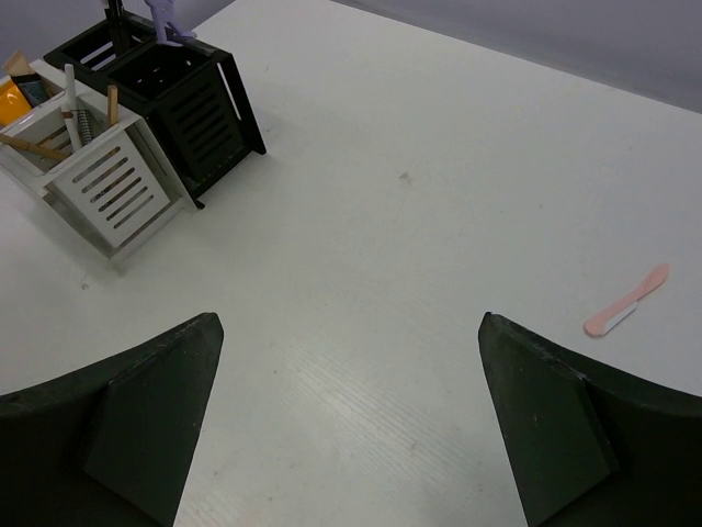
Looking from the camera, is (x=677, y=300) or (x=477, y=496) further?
(x=677, y=300)

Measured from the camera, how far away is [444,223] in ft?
1.411

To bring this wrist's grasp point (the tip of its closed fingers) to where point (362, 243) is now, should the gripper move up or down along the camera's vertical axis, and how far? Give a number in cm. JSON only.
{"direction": "up", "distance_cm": 3.9}

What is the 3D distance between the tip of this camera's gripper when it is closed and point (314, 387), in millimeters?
225

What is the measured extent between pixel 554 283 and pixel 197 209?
14.64 inches

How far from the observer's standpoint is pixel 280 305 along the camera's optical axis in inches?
15.82

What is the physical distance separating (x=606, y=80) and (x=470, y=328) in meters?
0.399

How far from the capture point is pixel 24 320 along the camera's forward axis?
0.426 m

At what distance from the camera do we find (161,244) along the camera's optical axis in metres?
0.459

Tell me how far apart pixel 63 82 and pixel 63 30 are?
0.255 metres

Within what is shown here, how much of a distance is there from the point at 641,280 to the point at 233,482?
37.8 cm

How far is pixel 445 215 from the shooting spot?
0.435 m

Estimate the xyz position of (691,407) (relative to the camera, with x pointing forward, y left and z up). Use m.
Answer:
(0.065, -0.052, -0.022)

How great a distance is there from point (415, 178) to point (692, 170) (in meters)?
0.277

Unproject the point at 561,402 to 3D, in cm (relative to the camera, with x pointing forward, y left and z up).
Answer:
(8.9, -4.5, -2.9)

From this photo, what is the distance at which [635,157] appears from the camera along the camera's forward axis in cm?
44.8

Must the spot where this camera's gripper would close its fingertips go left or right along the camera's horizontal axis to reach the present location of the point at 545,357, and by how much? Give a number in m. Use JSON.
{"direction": "right", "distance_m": 0.045}

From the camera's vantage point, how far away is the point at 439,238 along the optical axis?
1.382 ft

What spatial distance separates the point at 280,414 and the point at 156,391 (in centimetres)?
26.3

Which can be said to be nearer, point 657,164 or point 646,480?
point 646,480

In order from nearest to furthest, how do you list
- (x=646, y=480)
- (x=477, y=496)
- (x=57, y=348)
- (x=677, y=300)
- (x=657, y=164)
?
1. (x=646, y=480)
2. (x=477, y=496)
3. (x=677, y=300)
4. (x=57, y=348)
5. (x=657, y=164)

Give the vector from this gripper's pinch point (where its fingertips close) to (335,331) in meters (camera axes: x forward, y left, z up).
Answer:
(0.233, 0.011, -0.040)

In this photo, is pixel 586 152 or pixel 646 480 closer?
pixel 646 480

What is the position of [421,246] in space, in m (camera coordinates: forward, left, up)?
(0.419, -0.072, 0.015)

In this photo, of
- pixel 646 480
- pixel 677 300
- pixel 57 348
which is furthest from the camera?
pixel 57 348

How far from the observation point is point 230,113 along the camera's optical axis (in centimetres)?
45.7

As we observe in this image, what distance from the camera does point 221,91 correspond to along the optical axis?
0.431 metres
